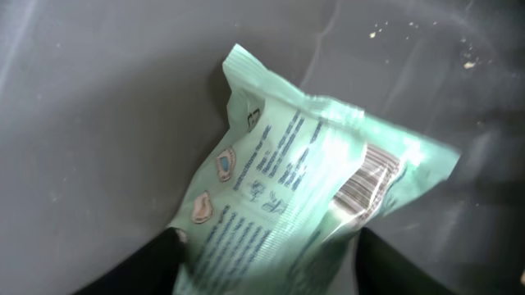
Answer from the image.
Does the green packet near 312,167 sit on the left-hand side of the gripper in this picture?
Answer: no
